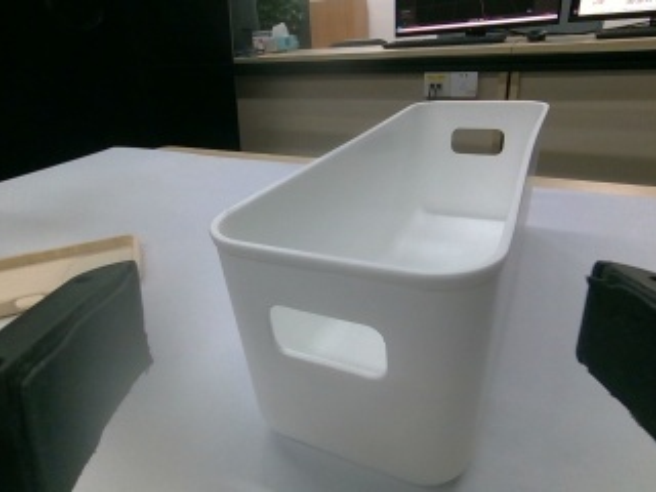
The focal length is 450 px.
Query: what is distance of the spot at (x=370, y=146) to the camera
Result: 0.27 m
Query: Is the camera more than 0.8 m away from the spot at (x=456, y=212)?
Result: No
Query: Which one is less deep in the scene, the spot at (x=308, y=58) or the spot at (x=97, y=103)?
Result: The spot at (x=308, y=58)
Query: How far does the spot at (x=337, y=95) lie from the point of view of this shot?
Result: 1.64 m
Query: How far back from the lens is the spot at (x=56, y=240)?
Result: 0.40 m
Query: From the camera, how far is the spot at (x=468, y=27)?
Result: 1.67 m
Query: Not the pixel distance, the real one: how far is the spot at (x=456, y=212) from the spot at (x=97, y=103)?
Result: 1.59 m
